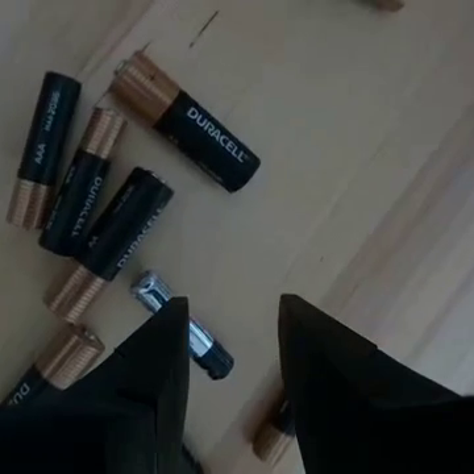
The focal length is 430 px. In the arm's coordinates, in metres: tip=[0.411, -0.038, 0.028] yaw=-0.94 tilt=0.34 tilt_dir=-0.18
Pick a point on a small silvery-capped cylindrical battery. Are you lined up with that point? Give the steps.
Small silvery-capped cylindrical battery: pixel (150, 290)
Where the gripper would land: (189, 284)
Offset right in the image ≈ -0.014 m
Offset up in the image ≈ 0.000 m
Image right, in the arm's axes = (cos(yaw), sin(yaw)) = (cos(-0.94), sin(-0.94)) = (0.590, -0.808)
Image up, in the arm's axes = (-sin(yaw), cos(yaw)) = (0.808, 0.590)
Move = offset right · image right + offset up · image up = -0.014 · (0.590, -0.808) + 0.000 · (0.808, 0.590) = (-0.008, 0.011) m
Target = tip + move = (0.411, -0.038) + (-0.008, 0.011) = (0.403, -0.027) m
Distance to move = √((-0.008)² + 0.011²) = 0.014 m
Lined up (within 0.02 m)? 0.014 < 0.02, so yes
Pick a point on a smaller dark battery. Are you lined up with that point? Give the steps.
Smaller dark battery: pixel (63, 235)
Where the gripper would land: (189, 284)
Offset right in the image ≈ -0.039 m
Offset up in the image ≈ 0.018 m
Image right, in the arm's axes = (cos(yaw), sin(yaw)) = (cos(-0.94), sin(-0.94)) = (0.590, -0.808)
Image up, in the arm's axes = (-sin(yaw), cos(yaw)) = (0.808, 0.590)
Move = offset right · image right + offset up · image up = -0.039 · (0.590, -0.808) + 0.018 · (0.808, 0.590) = (-0.008, 0.042) m
Target = tip + move = (0.411, -0.038) + (-0.008, 0.042) = (0.403, 0.004) m
Distance to move = √((-0.008)² + 0.042²) = 0.043 m
Lined up (within 0.02 m)? 0.043 ≥ 0.02, so no
